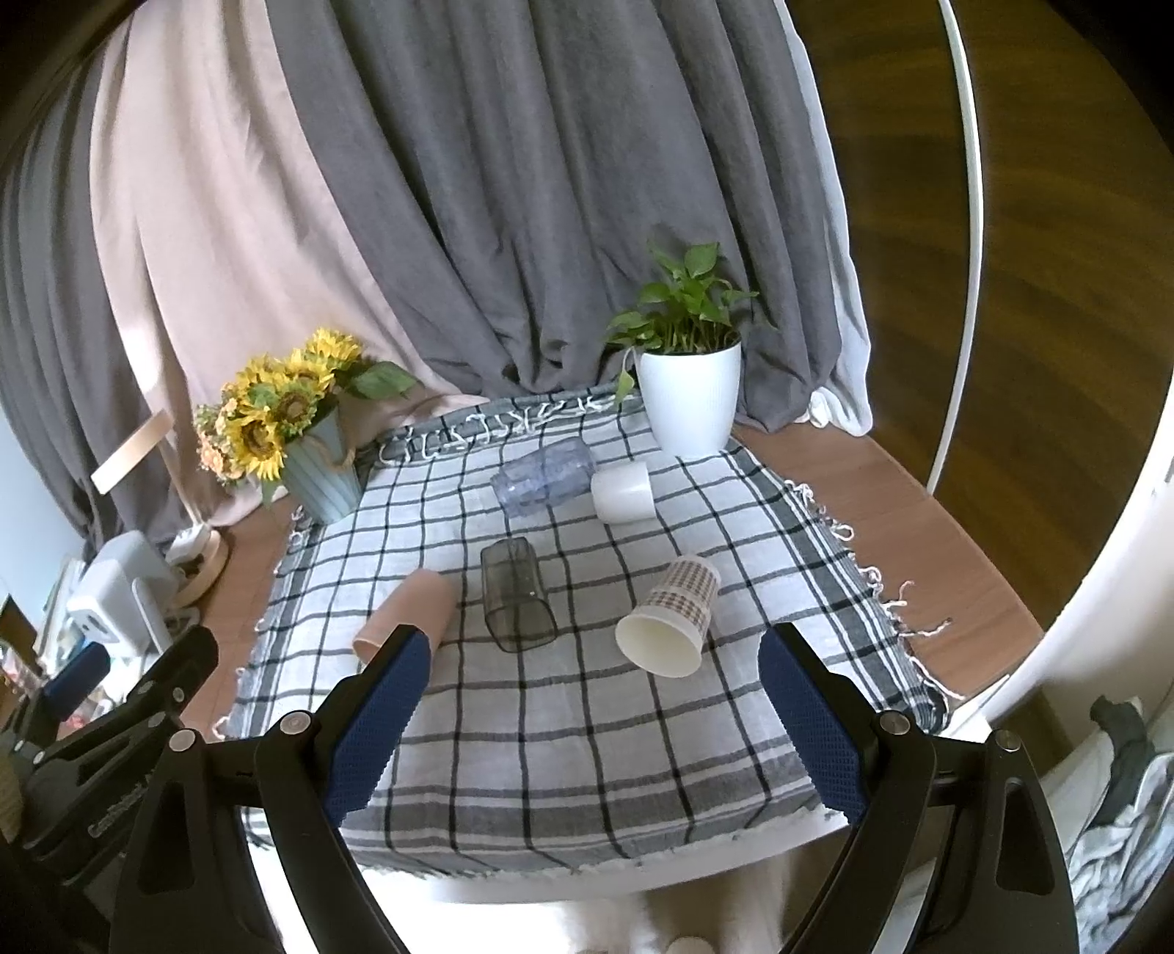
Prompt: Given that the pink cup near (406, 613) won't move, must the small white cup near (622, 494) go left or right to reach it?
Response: left

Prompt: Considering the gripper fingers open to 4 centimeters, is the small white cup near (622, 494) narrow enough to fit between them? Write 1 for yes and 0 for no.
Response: 0

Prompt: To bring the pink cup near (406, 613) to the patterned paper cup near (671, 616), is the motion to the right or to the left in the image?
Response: right

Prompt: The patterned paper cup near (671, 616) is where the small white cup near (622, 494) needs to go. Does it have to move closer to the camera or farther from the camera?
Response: closer

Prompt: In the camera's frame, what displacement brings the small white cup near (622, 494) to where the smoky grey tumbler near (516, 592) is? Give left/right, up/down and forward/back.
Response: 10.7 centimeters to the left, 9.9 centimeters down, 4.7 centimeters back

